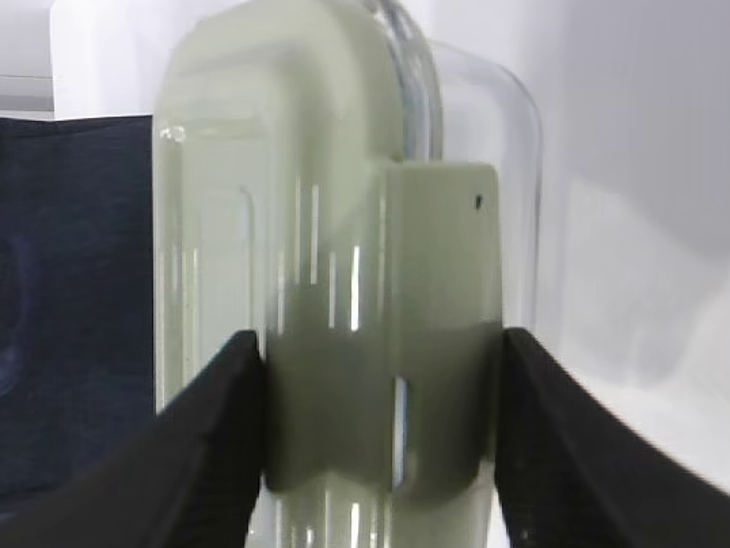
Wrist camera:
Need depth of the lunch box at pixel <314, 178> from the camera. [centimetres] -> 10.3
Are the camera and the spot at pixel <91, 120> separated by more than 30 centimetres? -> Yes
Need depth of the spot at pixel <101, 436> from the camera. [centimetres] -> 36.9
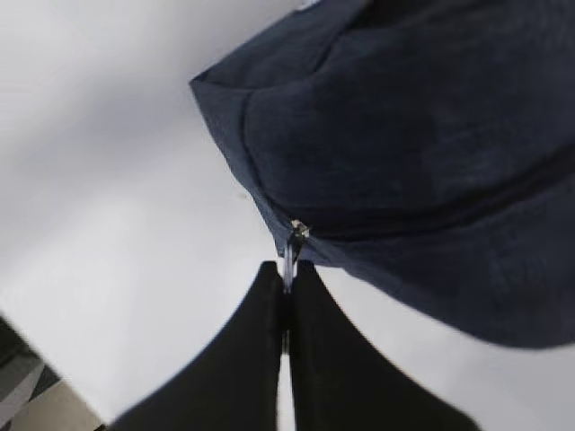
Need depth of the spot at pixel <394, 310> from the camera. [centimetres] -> 32.8
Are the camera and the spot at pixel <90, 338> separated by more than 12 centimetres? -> Yes
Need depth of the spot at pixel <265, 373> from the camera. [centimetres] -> 7.0
